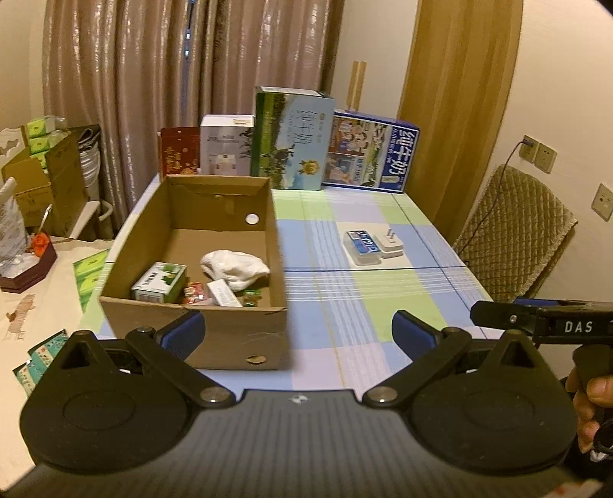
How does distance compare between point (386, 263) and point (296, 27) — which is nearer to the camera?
point (386, 263)

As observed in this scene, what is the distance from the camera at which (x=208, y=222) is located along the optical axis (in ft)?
1.934

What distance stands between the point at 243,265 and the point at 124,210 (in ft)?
5.243

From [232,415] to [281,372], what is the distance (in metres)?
0.340

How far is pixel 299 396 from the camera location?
6.0 centimetres

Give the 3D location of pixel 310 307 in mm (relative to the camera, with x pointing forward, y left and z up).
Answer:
(470, -18, -109)

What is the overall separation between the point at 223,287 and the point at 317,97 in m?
0.517

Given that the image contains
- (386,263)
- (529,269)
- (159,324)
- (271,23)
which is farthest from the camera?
(271,23)

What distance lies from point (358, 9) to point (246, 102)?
81.0cm

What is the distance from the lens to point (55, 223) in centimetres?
87.3

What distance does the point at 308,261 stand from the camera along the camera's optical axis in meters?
0.569

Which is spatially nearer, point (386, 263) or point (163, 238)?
point (163, 238)

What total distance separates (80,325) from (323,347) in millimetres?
393

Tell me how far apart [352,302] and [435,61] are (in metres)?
0.824

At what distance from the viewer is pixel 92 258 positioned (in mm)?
710

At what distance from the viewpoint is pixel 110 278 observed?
0.285 m

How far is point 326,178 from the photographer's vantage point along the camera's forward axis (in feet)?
2.779

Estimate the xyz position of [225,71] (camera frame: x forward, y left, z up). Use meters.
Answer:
(1.331, 0.408, 0.941)

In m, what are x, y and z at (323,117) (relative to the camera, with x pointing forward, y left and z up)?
(0.692, -0.062, 0.324)

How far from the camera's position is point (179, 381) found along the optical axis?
0.208 ft

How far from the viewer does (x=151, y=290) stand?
0.352 metres

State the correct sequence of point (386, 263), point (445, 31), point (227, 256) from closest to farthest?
point (227, 256) → point (386, 263) → point (445, 31)

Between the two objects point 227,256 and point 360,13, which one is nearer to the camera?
point 227,256
